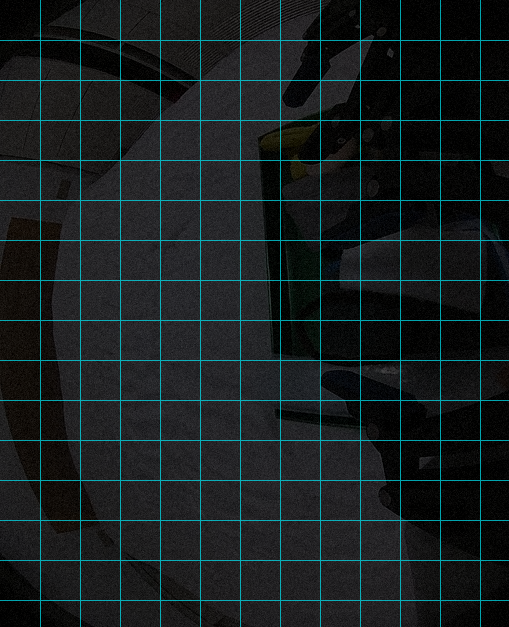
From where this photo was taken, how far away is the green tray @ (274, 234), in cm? Roughly 19.3 cm from the viewpoint.
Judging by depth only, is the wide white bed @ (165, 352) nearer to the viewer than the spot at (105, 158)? Yep
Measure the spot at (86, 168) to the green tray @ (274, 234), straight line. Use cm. It's about 154.4 cm.
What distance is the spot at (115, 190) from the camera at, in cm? Depth: 51.5 cm.
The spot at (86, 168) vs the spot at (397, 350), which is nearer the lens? It looks like the spot at (397, 350) is nearer.
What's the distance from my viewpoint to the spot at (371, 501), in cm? I'd say 14.2 cm.
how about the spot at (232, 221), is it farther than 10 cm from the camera Yep
